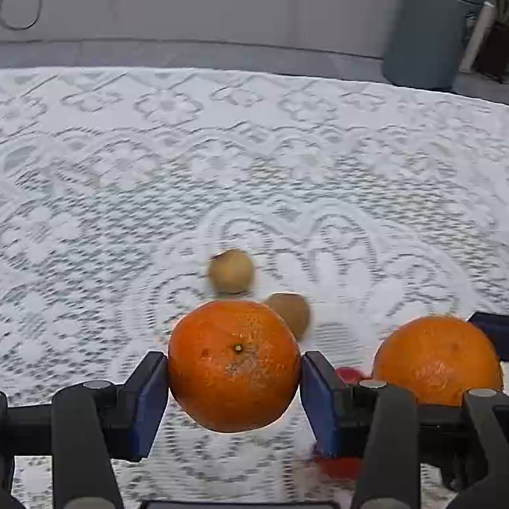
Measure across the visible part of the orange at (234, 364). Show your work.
Actual span: about 4.0 cm
Edge pixels: (234, 300), (234, 431)
Span in the image = 431 - 300 = 131 px
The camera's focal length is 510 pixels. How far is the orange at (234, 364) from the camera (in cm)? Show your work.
Depth = focal length * actual span / span in the image = 510 * 4.0 / 131 = 15.6 cm
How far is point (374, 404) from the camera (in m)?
0.107
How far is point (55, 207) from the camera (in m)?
0.331
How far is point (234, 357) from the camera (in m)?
0.142
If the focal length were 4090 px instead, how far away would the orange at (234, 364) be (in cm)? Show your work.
Depth = focal length * actual span / span in the image = 4090 * 4.0 / 131 = 124.9 cm
